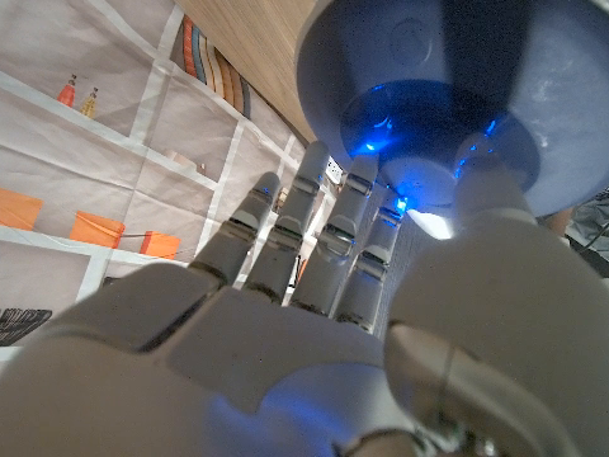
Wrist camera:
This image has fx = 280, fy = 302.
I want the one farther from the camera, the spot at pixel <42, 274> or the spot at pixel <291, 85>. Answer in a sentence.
I think the spot at pixel <291, 85>.

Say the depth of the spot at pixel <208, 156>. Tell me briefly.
589 millimeters, roughly.

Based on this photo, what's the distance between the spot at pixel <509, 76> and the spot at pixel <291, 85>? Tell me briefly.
Somewhere around 585 millimeters.

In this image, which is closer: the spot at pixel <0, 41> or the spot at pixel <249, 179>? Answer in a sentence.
The spot at pixel <0, 41> is closer.

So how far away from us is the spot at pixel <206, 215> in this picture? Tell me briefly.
Close to 600 millimeters.

